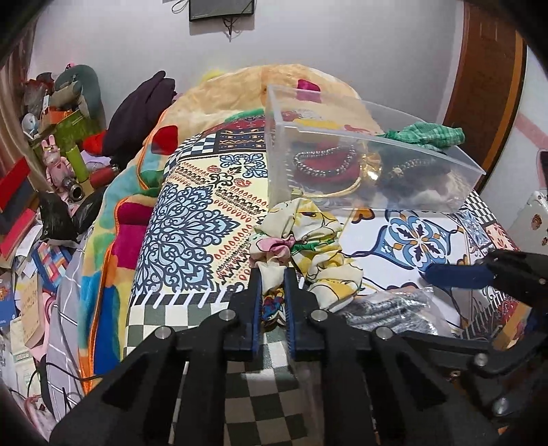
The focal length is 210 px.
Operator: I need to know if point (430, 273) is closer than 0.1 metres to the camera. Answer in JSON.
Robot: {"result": false}
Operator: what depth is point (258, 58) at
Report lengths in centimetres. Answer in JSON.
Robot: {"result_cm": 109.4}
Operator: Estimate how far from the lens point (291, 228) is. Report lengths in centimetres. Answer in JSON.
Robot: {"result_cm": 13.5}
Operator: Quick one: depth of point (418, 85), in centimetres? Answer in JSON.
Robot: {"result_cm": 127.6}
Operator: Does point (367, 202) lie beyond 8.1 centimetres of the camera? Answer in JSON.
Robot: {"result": true}
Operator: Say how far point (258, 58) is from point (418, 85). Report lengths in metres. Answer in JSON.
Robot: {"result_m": 1.425}
